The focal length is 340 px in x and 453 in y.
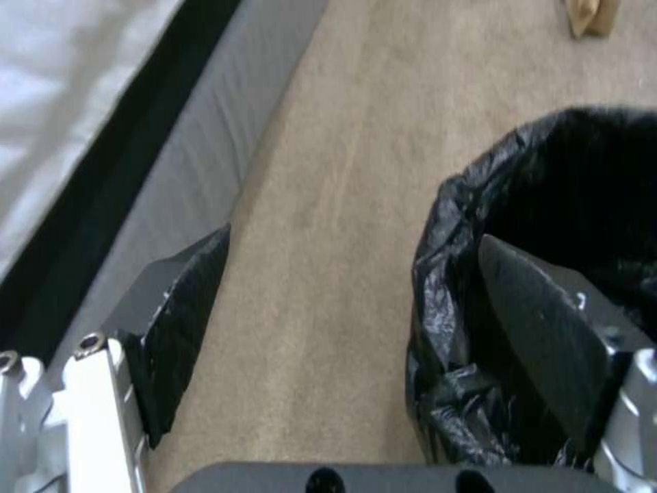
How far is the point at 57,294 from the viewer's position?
304 millimetres

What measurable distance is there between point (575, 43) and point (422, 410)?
80.5 cm

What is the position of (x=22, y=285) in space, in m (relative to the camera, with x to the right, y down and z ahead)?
(-0.250, 0.023, 0.272)

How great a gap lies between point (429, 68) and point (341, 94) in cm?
19.5

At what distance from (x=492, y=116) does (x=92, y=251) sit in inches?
26.11

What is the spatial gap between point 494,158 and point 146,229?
1.245 ft

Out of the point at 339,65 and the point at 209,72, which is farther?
the point at 339,65

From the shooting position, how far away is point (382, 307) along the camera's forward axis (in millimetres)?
505

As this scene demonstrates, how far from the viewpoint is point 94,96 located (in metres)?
0.280

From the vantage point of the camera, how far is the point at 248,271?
1.828ft

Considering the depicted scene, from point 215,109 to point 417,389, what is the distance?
1.454 ft

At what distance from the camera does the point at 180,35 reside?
421 millimetres

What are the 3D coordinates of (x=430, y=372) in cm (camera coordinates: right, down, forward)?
(5.5, 5.0, 17.9)

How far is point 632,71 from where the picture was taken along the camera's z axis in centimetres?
64.9

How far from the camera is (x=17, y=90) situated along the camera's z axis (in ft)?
0.698

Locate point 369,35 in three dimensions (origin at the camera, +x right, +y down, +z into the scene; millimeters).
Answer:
(100, -380, 797)

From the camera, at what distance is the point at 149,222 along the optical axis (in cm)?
41.0

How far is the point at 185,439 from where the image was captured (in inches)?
17.93

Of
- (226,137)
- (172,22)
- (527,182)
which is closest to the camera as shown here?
(527,182)

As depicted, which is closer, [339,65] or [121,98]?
[121,98]

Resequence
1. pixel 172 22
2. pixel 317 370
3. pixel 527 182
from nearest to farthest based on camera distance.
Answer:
pixel 527 182 < pixel 172 22 < pixel 317 370

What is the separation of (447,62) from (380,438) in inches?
23.58

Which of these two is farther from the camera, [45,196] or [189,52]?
[189,52]
